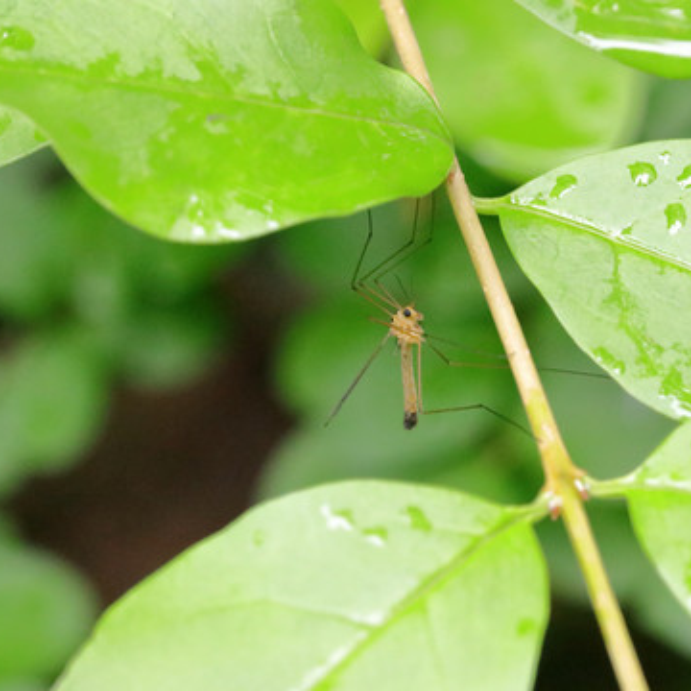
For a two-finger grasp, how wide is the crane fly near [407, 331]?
20 millimetres.

